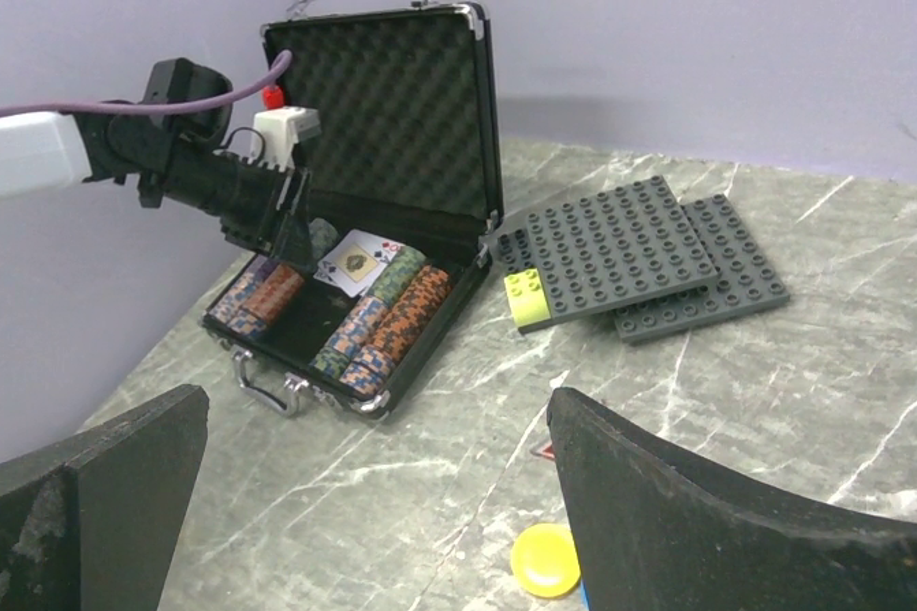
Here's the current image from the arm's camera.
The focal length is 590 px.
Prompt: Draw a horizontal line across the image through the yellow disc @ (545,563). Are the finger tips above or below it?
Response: above

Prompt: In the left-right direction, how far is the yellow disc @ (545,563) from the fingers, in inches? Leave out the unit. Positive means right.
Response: 4.3

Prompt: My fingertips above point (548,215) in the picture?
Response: no

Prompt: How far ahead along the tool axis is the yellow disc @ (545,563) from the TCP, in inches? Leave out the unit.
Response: 2.2

